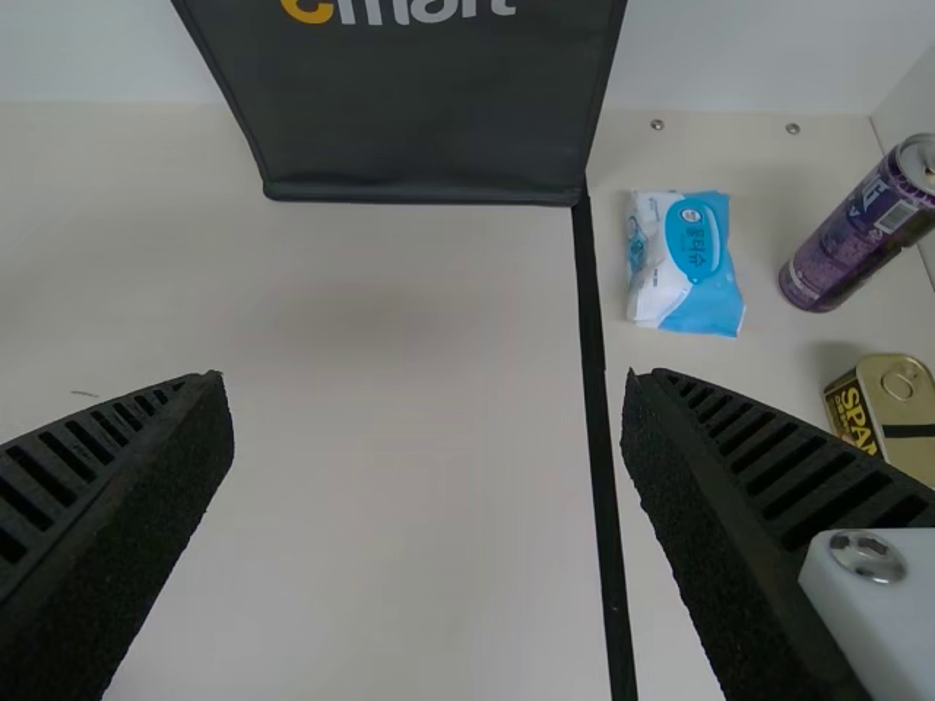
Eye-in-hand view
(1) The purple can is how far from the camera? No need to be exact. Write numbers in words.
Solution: forty-one centimetres
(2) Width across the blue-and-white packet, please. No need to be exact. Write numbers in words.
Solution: nine centimetres
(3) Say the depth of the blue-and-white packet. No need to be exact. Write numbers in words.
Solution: forty-five centimetres
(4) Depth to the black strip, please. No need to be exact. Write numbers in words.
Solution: forty-five centimetres
